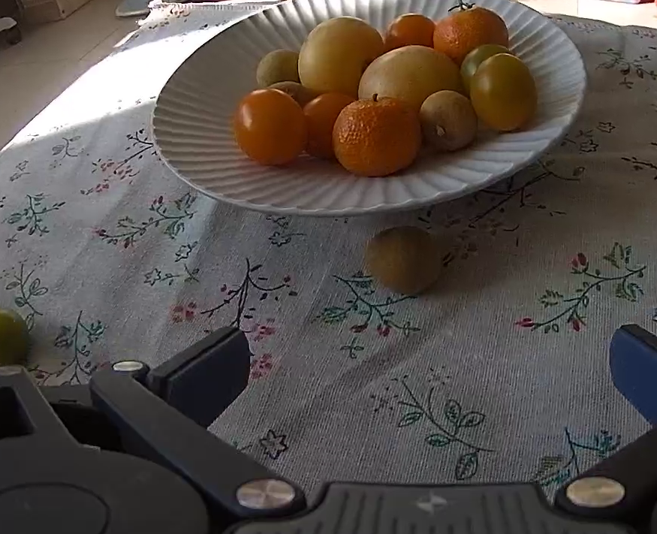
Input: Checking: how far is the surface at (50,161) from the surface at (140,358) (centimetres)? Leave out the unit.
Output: 17.8
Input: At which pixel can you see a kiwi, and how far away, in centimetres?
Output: (405,260), 19.8 centimetres
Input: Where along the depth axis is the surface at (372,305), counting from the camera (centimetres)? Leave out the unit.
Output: 20.9
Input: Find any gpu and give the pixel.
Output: not in this picture
